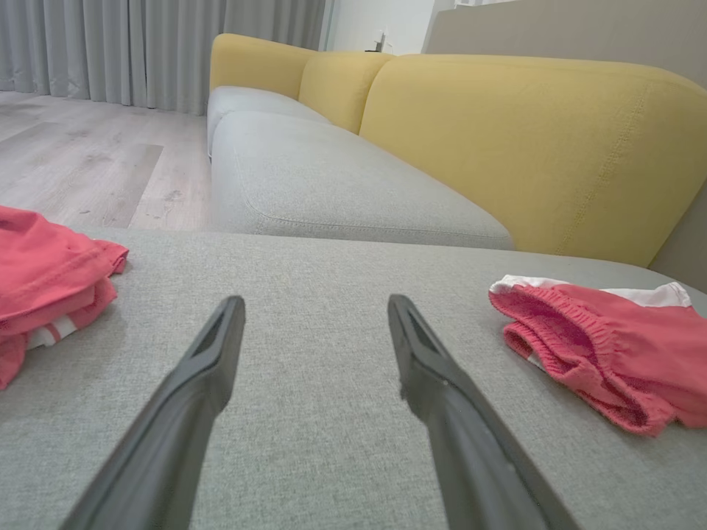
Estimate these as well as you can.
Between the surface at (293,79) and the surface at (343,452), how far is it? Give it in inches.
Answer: 110.5 inches.
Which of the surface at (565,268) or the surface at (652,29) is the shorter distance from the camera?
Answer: The surface at (565,268).
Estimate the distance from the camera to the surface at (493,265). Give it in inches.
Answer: 17.4 inches.
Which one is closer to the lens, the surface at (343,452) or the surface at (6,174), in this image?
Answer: The surface at (343,452).
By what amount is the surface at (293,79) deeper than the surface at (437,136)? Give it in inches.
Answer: 57.4 inches.
